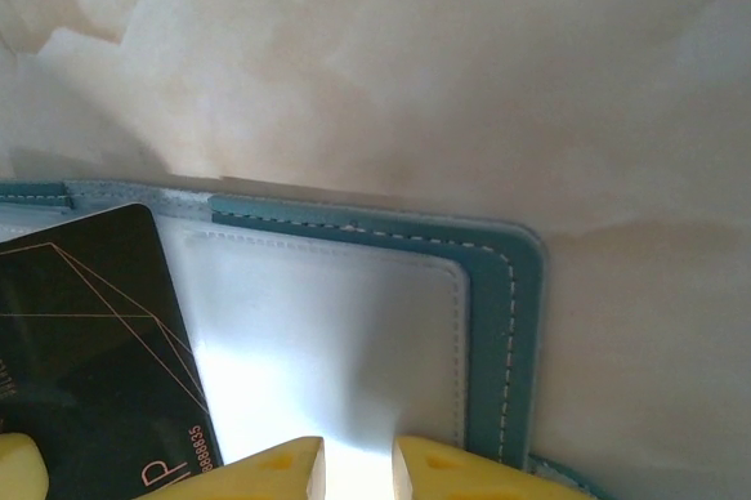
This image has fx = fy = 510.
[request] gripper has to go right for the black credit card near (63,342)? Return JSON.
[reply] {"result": false}
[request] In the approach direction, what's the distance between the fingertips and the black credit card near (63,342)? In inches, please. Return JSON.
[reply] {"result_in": 0.4}
